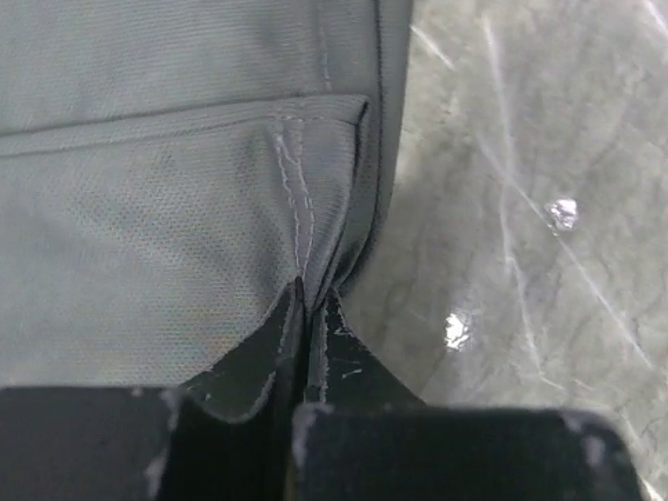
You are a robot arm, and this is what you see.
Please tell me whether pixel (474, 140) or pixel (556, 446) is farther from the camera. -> Pixel (474, 140)
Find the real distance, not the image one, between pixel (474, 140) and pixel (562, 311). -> 5.3 cm
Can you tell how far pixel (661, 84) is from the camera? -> 13.7 cm
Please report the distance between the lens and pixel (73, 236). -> 15.6 cm
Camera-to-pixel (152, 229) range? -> 15.2 cm
